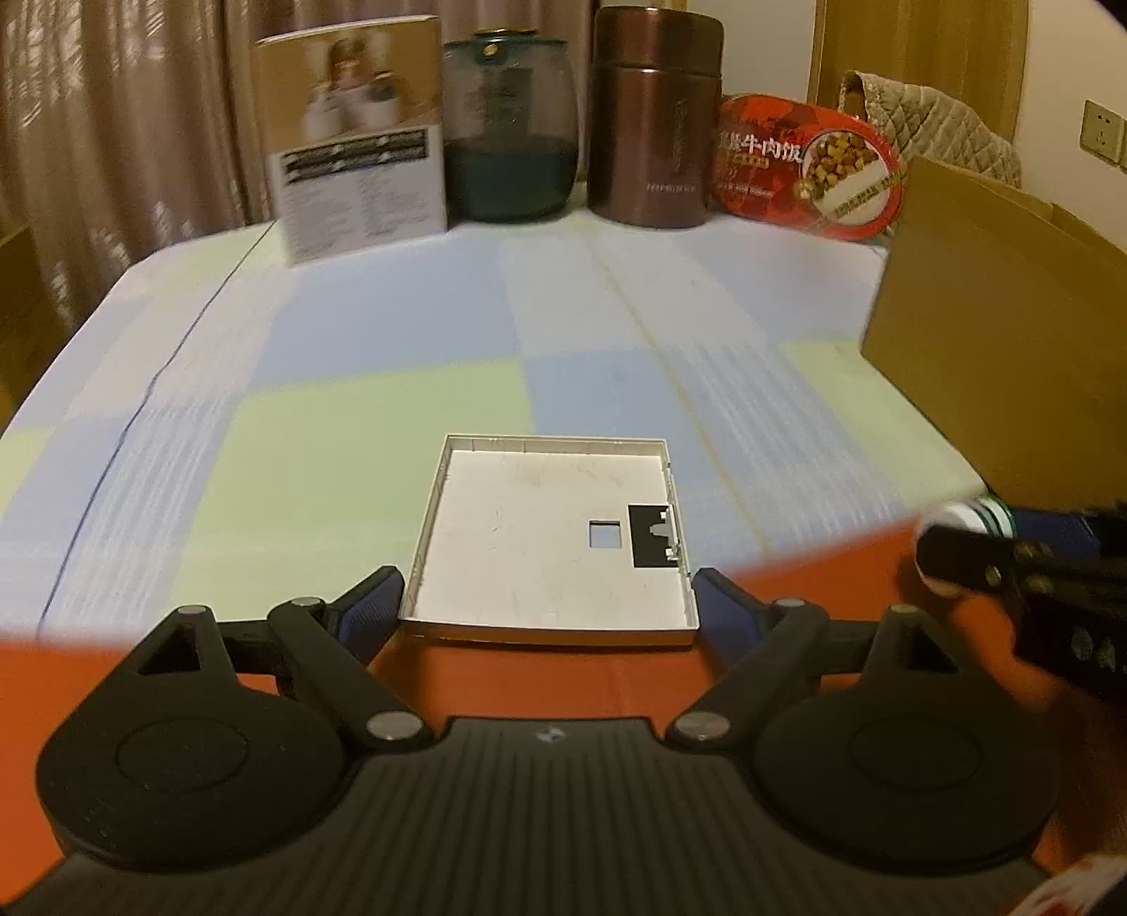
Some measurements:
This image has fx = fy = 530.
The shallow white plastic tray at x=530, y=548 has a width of 3.4 inches.
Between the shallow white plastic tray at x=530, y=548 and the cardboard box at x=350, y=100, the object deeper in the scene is the cardboard box.
